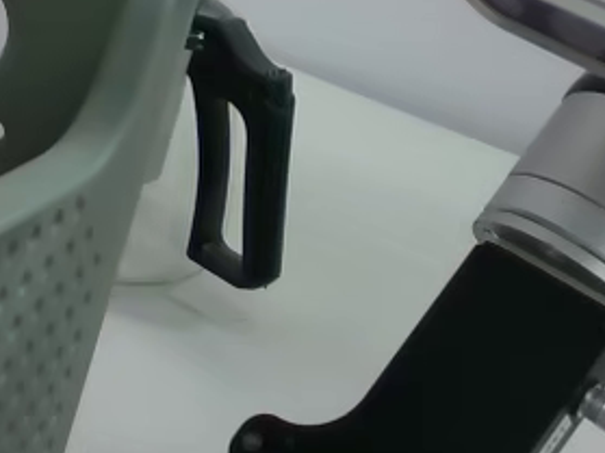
How far back is point 265,152 relative to point 426,445, as seen by the camera? Use a full sentence.
How much farther point 265,152 is than point 426,445 from the camera: 8.6 inches.
Tell me how far into the scene point 70,35 sits, measured from the camera. Use a full sentence.
From the viewpoint of this photo, point 70,35 is 13.2 inches away.
Please estimate how far point 462,360 lies from point 430,243. Use a full sentence.
From point 462,360 to point 430,243 it is 15.8 inches.
Figure out whether point 467,233 or point 462,360 is nearer the camera. Use a full sentence.
Depth-wise, of point 462,360 and point 467,233, the nearer is point 462,360.
